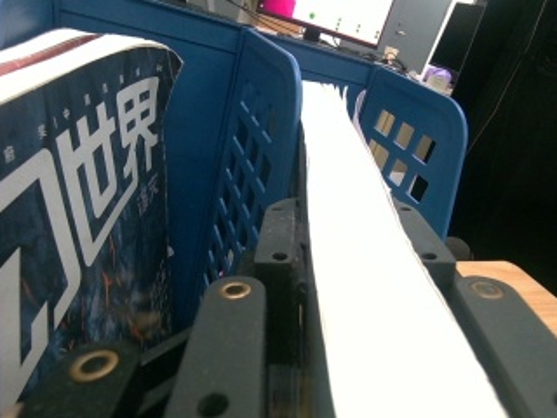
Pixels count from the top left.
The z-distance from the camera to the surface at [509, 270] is 63.5 centimetres.
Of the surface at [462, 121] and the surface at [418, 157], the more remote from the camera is the surface at [418, 157].
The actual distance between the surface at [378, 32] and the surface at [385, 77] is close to 179.5 centimetres.
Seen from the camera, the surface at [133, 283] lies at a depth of 15.8 centimetres.
